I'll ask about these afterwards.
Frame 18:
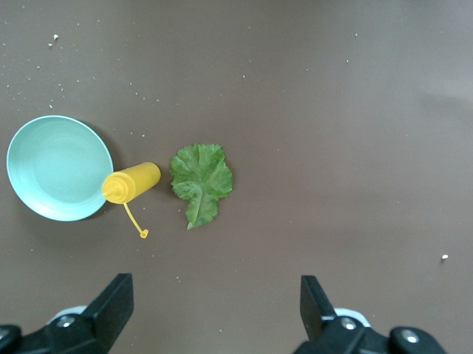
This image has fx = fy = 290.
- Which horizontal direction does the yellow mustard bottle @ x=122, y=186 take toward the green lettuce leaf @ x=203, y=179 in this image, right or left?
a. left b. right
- b
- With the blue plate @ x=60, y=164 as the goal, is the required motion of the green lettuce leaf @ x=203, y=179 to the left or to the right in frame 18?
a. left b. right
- a
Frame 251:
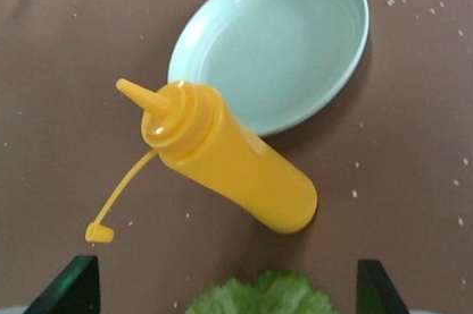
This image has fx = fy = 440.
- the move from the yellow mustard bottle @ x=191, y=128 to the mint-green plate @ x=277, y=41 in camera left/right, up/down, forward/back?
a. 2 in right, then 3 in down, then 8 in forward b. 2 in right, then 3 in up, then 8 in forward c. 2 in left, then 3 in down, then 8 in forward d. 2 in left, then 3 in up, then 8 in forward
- b
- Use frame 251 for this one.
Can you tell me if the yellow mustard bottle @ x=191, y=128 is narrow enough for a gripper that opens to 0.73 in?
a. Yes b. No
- b
